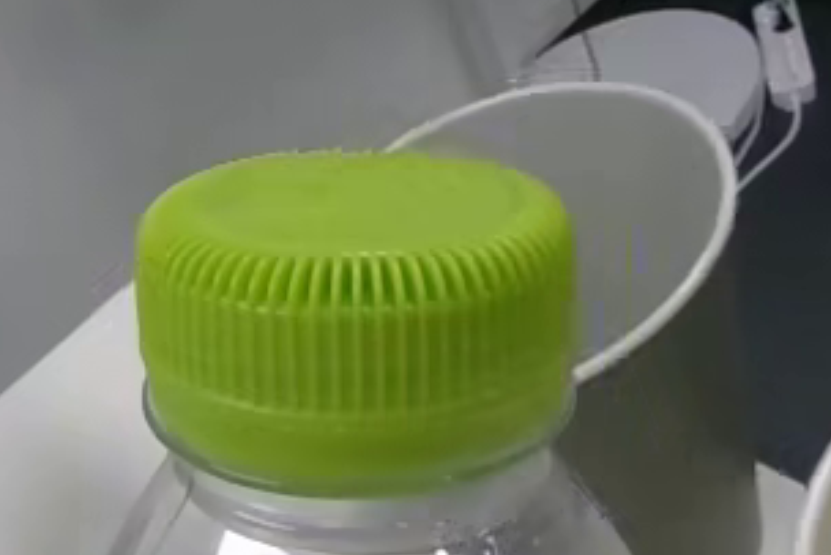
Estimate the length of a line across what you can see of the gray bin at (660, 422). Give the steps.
Physical size ≈ 23.7 cm
Opposite edges: (532, 89), (758, 508)
Size in pixels = √((758 − 532)² + (508 − 89)²) = 476 px
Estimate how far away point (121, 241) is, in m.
1.963
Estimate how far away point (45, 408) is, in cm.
95.6
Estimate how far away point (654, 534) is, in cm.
47.8
